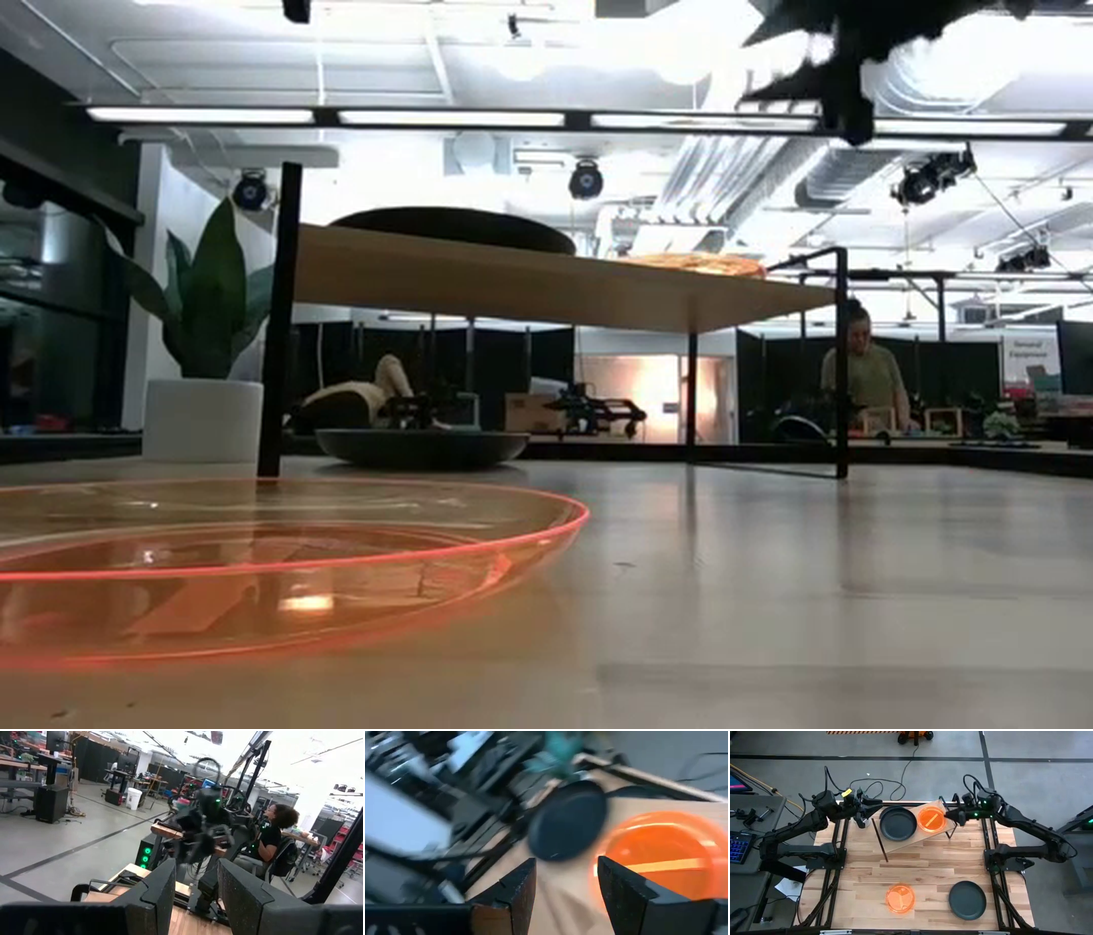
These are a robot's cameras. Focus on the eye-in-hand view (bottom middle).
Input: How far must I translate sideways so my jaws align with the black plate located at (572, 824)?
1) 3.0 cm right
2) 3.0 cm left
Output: 1
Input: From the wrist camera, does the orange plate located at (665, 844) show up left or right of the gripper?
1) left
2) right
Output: 2
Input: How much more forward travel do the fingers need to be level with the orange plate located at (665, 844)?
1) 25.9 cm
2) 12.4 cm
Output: 2
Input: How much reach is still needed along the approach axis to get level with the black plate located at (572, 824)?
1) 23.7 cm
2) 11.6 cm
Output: 1
